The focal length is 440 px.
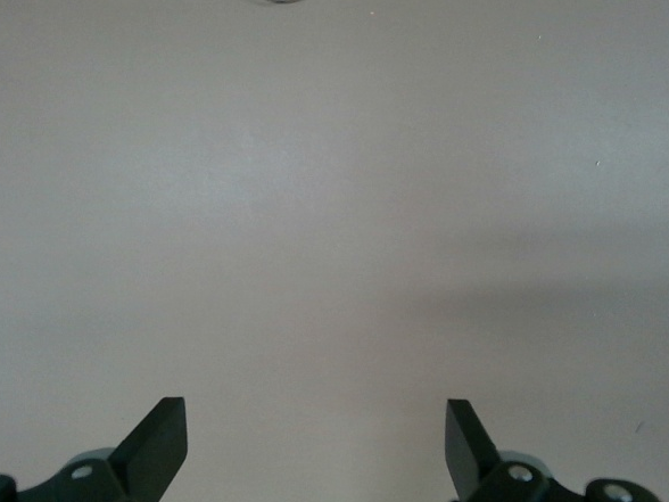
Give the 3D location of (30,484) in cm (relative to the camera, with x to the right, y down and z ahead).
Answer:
(-49.1, 37.7, 71.0)

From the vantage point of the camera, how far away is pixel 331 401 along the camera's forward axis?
647 mm

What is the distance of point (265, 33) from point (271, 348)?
0.44m

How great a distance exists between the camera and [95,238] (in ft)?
2.14

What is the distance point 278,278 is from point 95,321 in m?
0.29

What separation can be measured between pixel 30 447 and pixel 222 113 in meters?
0.61

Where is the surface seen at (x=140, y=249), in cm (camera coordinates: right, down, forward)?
(-28.3, -0.1, 64.8)

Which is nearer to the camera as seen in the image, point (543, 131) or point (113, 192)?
point (543, 131)

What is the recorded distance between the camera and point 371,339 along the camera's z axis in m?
0.63

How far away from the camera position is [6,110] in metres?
0.64

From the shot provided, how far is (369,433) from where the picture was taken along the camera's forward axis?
64.8cm

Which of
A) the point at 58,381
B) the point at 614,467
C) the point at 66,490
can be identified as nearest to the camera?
the point at 66,490

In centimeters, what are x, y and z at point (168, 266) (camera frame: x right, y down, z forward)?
(-24.2, 2.3, 64.7)

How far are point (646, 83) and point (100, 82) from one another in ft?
2.42

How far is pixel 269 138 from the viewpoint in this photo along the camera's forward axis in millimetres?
613

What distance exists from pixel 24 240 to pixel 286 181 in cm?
40.7

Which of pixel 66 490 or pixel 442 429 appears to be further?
pixel 442 429

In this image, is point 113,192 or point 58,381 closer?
point 113,192

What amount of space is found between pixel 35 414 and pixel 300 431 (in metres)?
0.42

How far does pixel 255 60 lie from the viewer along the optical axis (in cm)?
60.4

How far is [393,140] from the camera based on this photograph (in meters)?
0.60

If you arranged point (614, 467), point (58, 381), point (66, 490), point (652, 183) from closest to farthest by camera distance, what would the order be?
point (66, 490)
point (652, 183)
point (614, 467)
point (58, 381)

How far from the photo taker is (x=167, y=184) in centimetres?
63.4
